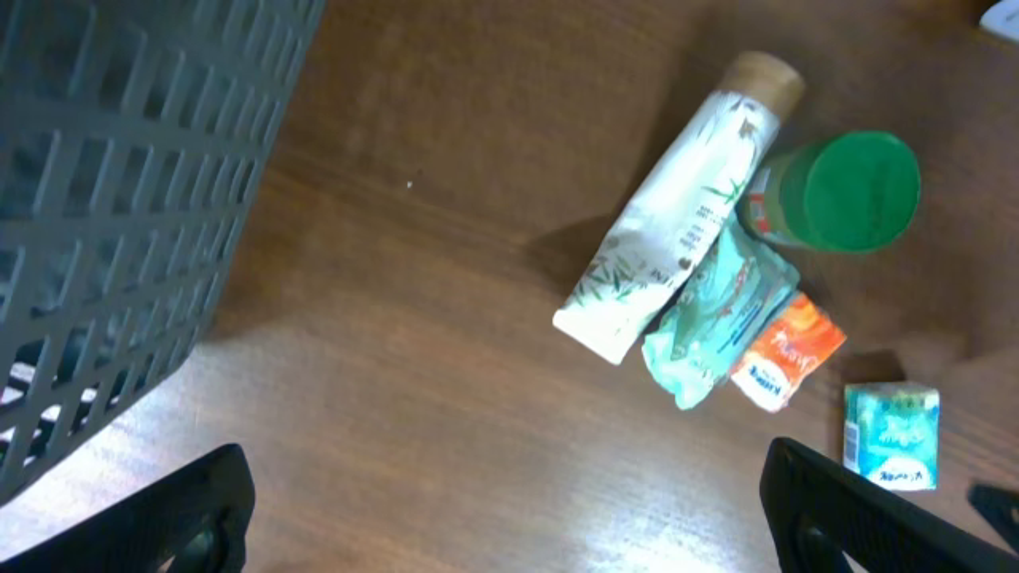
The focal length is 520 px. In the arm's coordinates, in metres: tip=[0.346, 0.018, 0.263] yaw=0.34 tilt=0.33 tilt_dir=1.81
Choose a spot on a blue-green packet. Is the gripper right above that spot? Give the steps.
Blue-green packet: pixel (894, 411)
Where the gripper would land: (495, 287)
Error right in the picture ~ 0.280 m
Error up in the picture ~ -0.083 m
Picture right, in the arm's axes = (cos(yaw), sin(yaw)) = (cos(0.34), sin(0.34)) = (0.943, 0.333)
Picture up, in the arm's axes = (-sin(yaw), cos(yaw)) = (-0.333, 0.943)
Move = error right * picture right + error up * picture up = 0.280 * (0.943, 0.333) + (-0.083) * (-0.333, 0.943) = (0.292, 0.015) m
Goal = tip + move = (0.346, 0.018) + (0.292, 0.015) = (0.638, 0.033) m
Distance to move = sqrt(0.292**2 + 0.015**2) = 0.292 m
Lined up (within 0.02 m)? 0.292 >= 0.02, so no
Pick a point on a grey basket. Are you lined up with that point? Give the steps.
Grey basket: pixel (147, 85)
Where the gripper would land: (495, 287)
Error right in the picture ~ -0.119 m
Error up in the picture ~ 0.090 m
Picture right, in the arm's axes = (cos(yaw), sin(yaw)) = (cos(0.34), sin(0.34)) = (0.943, 0.333)
Picture up, in the arm's axes = (-sin(yaw), cos(yaw)) = (-0.333, 0.943)
Move = error right * picture right + error up * picture up = -0.119 * (0.943, 0.333) + 0.090 * (-0.333, 0.943) = (-0.142, 0.045) m
Goal = tip + move = (0.346, 0.018) + (-0.142, 0.045) = (0.204, 0.063) m
Distance to move = sqrt((-0.142)**2 + 0.045**2) = 0.149 m
Lined up (within 0.02 m)? 0.149 >= 0.02, so no
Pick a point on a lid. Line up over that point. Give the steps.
Lid: pixel (851, 201)
Where the gripper would land: (495, 287)
Error right in the picture ~ 0.193 m
Error up in the picture ~ 0.059 m
Picture right, in the arm's axes = (cos(yaw), sin(yaw)) = (cos(0.34), sin(0.34)) = (0.943, 0.333)
Picture up, in the arm's axes = (-sin(yaw), cos(yaw)) = (-0.333, 0.943)
Move = error right * picture right + error up * picture up = 0.193 * (0.943, 0.333) + 0.059 * (-0.333, 0.943) = (0.162, 0.120) m
Goal = tip + move = (0.346, 0.018) + (0.162, 0.120) = (0.508, 0.138) m
Distance to move = sqrt(0.162**2 + 0.120**2) = 0.202 m
Lined up before the move (within 0.02 m)? 0.202 >= 0.02, so no
